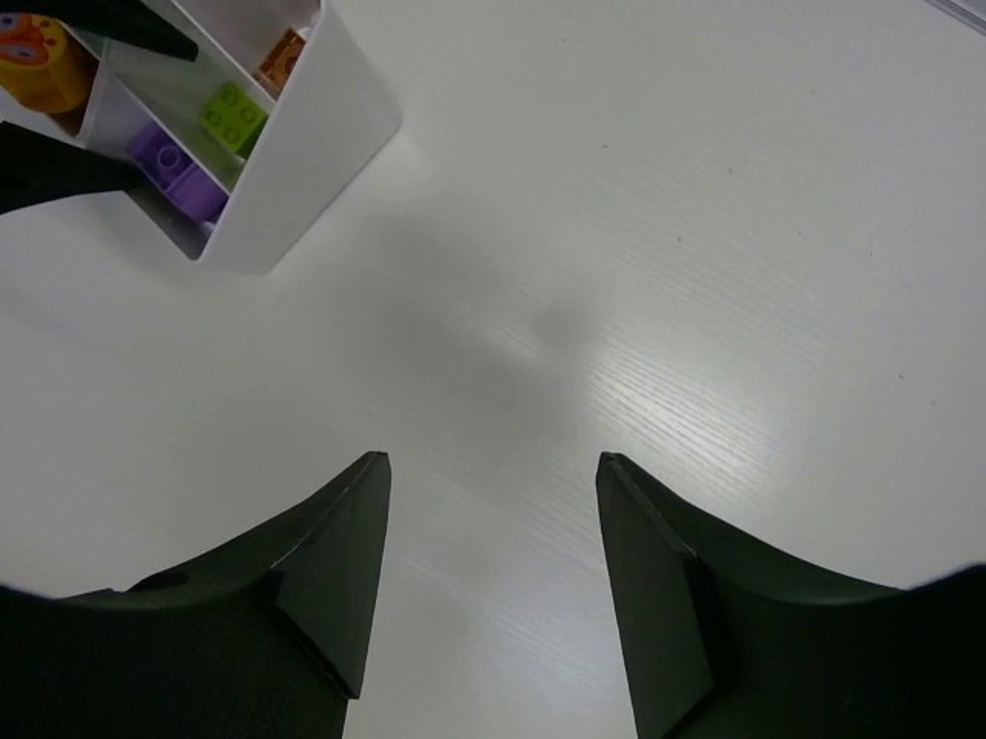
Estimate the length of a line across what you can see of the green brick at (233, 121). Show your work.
True size ≈ 3.2 cm
Edge pixels: (218, 139), (252, 102)
Size in the image = √((252 - 218)² + (139 - 102)²) = 50 px
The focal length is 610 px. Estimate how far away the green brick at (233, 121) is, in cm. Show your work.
Distance = focal length · true size / size in the image = 610 · 3.2 / 50 = 39.0 cm
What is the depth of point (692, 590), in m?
0.08
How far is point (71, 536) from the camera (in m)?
0.42
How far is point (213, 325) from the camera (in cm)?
40.2
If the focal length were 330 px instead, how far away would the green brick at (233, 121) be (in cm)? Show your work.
Distance = focal length · true size / size in the image = 330 · 3.2 / 50 = 21.1 cm
